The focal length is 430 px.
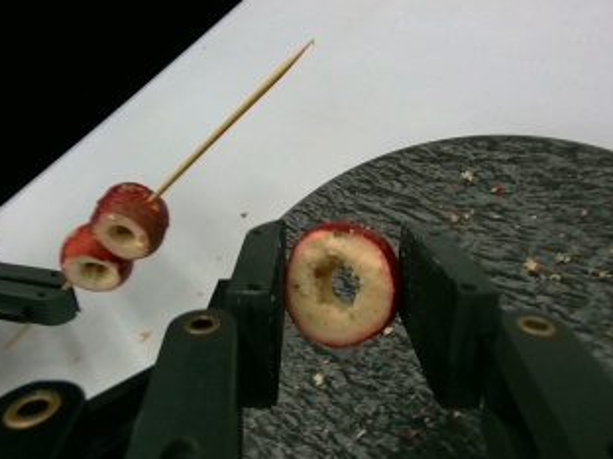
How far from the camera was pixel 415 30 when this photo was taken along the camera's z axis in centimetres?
30.8

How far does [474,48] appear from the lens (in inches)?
10.64

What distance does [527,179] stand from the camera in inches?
7.08

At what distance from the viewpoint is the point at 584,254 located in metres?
0.157

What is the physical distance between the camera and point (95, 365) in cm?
24.4

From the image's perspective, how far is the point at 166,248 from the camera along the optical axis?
280 mm

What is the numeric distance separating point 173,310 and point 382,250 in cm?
19.1

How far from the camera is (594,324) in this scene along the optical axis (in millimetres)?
145

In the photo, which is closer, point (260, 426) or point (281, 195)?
point (260, 426)

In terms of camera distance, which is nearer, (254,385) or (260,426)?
(254,385)

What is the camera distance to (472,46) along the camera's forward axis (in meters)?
0.272

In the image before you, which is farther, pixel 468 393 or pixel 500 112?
pixel 500 112

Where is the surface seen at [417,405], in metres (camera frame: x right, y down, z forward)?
(0.041, 0.064, 0.156)

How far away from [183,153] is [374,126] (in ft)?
0.520

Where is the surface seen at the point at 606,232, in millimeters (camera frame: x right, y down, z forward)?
(111, 1, 156)

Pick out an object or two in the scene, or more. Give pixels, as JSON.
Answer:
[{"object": "cored red fruit ring", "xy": [342, 297]}, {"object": "thin wooden skewer", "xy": [230, 118]}]

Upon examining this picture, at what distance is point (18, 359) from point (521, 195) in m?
0.309

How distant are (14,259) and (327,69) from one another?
11.74 inches
